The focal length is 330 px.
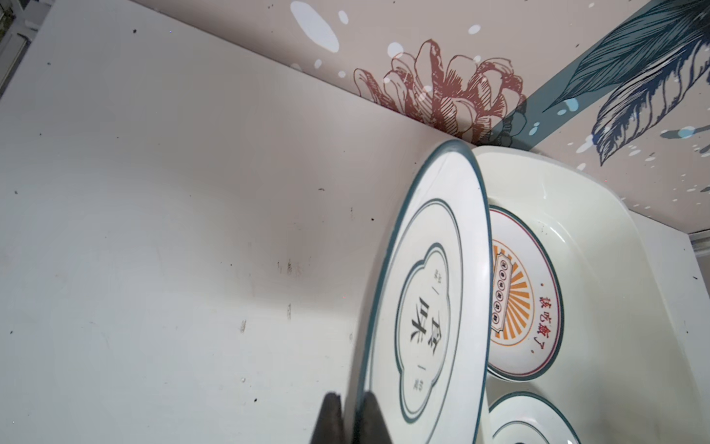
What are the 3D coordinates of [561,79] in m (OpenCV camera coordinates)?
(0.251, -0.162, 0.405)

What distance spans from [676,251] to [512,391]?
0.588 m

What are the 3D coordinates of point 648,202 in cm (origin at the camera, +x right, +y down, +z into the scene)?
(57.0, -3.5, 65.5)

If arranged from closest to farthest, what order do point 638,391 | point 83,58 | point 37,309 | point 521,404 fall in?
point 37,309 → point 83,58 → point 521,404 → point 638,391

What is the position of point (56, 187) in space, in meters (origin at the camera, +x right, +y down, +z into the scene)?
(-0.221, -0.024, 0.239)

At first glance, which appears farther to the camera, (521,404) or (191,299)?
(521,404)

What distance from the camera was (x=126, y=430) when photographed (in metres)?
0.216

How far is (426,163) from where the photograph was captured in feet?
0.431

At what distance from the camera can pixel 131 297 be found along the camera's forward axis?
0.783 ft

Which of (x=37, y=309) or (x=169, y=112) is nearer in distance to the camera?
(x=37, y=309)

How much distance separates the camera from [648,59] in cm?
38.0

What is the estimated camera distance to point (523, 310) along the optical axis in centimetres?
38.9

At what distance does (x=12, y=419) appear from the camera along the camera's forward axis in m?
0.193

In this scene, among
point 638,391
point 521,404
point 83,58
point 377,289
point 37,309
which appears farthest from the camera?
point 638,391

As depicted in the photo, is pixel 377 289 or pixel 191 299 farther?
pixel 191 299

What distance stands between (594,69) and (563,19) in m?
0.088

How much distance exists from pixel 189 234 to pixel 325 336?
143 mm

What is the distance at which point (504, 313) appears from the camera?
0.374m

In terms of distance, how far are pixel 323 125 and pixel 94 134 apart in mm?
210

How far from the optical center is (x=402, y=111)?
1.479ft

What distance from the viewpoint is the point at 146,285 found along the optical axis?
0.246 metres

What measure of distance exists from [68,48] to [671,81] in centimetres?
64.1

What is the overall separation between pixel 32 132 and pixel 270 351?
0.789 feet
